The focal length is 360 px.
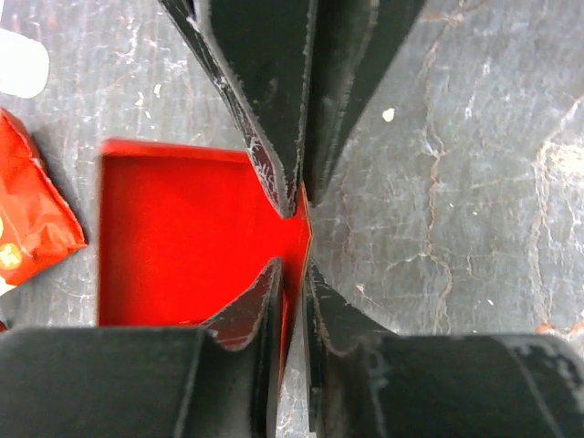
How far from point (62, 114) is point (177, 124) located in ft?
0.606

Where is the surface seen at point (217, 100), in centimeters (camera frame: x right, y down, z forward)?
(-5.9, -8.8, 26.3)

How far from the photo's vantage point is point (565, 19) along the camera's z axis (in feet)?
0.514

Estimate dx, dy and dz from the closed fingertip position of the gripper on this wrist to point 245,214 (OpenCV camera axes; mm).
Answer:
(-33, -23, 94)

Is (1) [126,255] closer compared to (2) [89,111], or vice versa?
(1) [126,255]

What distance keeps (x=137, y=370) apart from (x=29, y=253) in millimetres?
394

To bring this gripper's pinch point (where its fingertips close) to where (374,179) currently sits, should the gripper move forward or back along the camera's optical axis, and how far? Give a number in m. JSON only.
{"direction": "forward", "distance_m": 0.052}

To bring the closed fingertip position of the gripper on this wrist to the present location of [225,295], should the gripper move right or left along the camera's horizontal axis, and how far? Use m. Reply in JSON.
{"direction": "left", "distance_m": 0.047}

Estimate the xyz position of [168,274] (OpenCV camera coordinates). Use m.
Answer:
(-0.085, 0.036, 0.233)

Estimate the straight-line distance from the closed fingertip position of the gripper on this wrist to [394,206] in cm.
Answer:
7.7

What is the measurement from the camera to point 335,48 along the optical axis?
0.080 m

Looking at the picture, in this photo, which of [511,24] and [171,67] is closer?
[511,24]

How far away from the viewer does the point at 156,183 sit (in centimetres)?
22.7

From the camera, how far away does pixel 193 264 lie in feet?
0.779

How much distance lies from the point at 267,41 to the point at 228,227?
185 millimetres

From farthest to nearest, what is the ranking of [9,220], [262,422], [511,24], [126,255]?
[9,220] > [126,255] > [511,24] > [262,422]

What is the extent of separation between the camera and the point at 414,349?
33mm

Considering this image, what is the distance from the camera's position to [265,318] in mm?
87

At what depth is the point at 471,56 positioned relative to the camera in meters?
0.176

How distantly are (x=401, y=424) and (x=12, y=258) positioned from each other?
42.2cm

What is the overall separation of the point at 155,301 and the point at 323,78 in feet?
0.650

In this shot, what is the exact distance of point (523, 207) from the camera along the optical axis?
16.4 cm

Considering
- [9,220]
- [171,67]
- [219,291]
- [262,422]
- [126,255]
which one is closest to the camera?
[262,422]

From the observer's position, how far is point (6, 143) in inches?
14.23

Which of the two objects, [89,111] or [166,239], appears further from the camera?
[89,111]

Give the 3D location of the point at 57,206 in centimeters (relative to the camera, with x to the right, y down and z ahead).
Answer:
(-23.8, -1.3, 35.1)

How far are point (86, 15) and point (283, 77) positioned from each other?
39.2 centimetres
